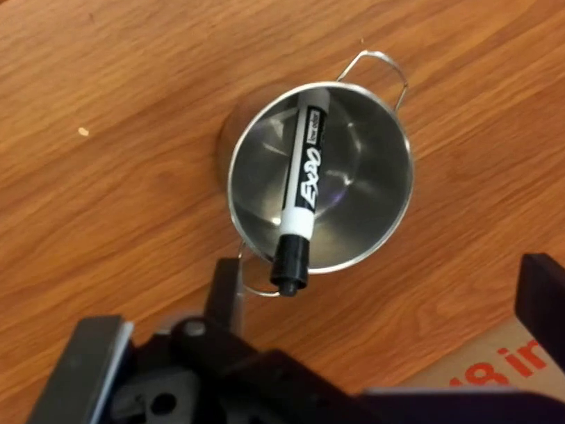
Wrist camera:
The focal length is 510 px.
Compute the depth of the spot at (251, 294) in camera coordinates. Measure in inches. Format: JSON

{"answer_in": 13.0}

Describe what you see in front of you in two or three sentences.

An Expo marker with a black cap rests in a small metal pot with wire handles, on a wood-grain surface. Dark gripper parts show along the bottom and right edges. In the lower right corner there is a tan item with red printing on it.

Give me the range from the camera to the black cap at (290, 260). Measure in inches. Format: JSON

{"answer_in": 9.3}

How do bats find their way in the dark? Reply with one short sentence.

Many bats use echolocation, listening for echoes of their calls.

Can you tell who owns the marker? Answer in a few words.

No, the photo can't show that.

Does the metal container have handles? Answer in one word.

Yes

